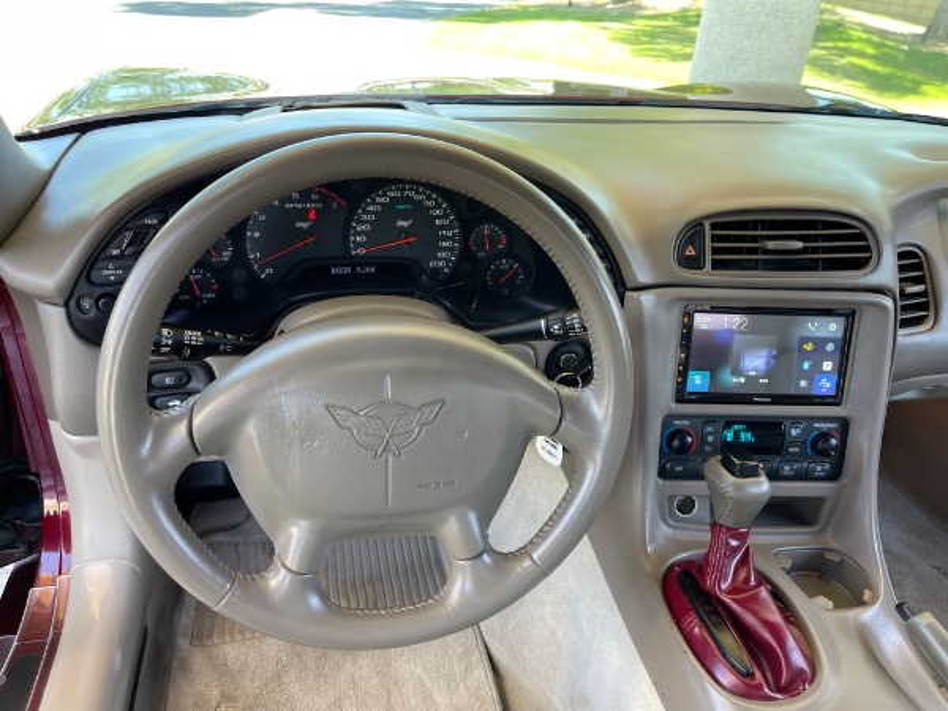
width across the steering wheel @ (364, 424): 0.399 m
the instrument cluster @ (335, 259) span: 0.458 m
real distance the center air vent @ (786, 244) to the instrument cluster @ (335, 259): 0.417 m
Distance (the climate control panel @ (757, 440), the red leather shift boot @ (743, 618)): 0.185 m
max dimension of the cup holder @ (827, 577): 0.108 m
the cup holder @ (827, 577) compared to the steering wheel @ (364, 424), nearer: The steering wheel
